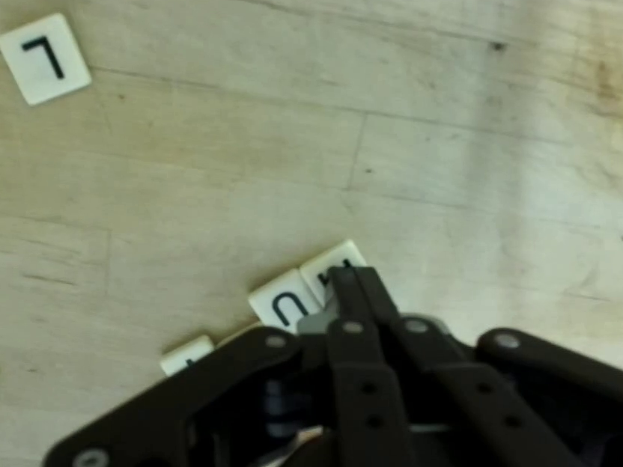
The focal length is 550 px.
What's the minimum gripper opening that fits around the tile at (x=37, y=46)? I'd say 1.9 centimetres.
